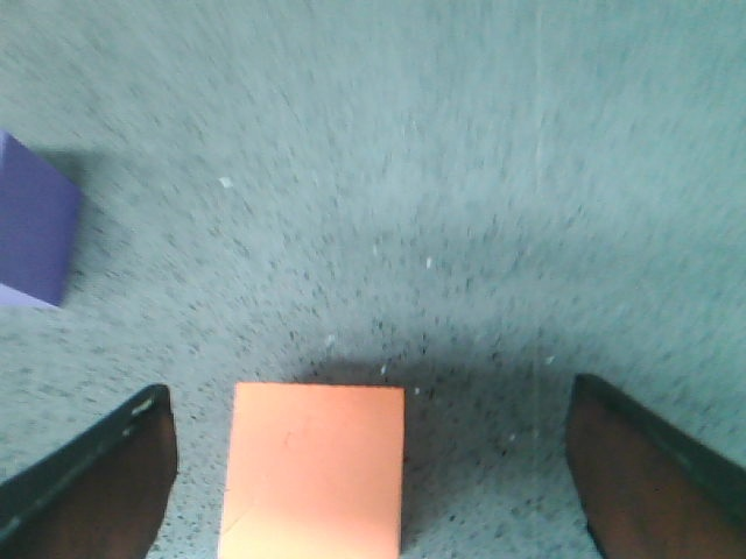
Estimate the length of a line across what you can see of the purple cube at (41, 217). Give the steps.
True size ≈ 6.6 cm
Edges: (41, 157), (41, 306)
Apparent size = 306 − 157 = 149 px
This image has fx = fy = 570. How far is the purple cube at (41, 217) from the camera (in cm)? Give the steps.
Distance = focal length × true size ÷ apparent size = 570 × 6.6 ÷ 149 = 25.2 cm
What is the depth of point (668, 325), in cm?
25.9
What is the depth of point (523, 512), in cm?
24.0
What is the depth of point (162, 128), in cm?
29.8
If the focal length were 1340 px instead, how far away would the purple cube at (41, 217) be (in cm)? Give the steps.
Distance = focal length × true size ÷ apparent size = 1340 × 6.6 ÷ 149 = 59.4 cm
